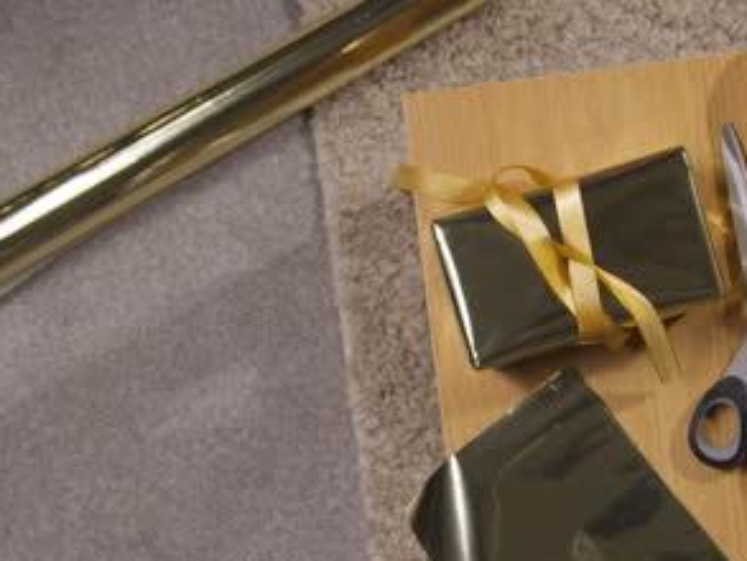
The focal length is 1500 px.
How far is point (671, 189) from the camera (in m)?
0.862
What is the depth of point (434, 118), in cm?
90.3
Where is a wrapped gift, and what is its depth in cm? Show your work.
Pixel: (618, 240)
Edge pixels: (455, 304), (702, 218)
Size in the image = √((702 - 455)² + (304 - 218)²) = 262 px
Physical size ≈ 15.1 cm
Distance from the camera = focal length × physical size / size in the image = 1500 × 15.1 / 262 = 86.5 cm
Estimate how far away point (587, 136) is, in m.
0.902
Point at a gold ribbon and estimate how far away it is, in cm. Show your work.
Pixel: (554, 253)
Edge pixels: (401, 167), (676, 358)
Size in the image = √((676 - 401)² + (358 - 167)²) = 335 px
Physical size ≈ 19.1 cm
Distance from the camera = focal length × physical size / size in the image = 1500 × 19.1 / 335 = 85.5 cm
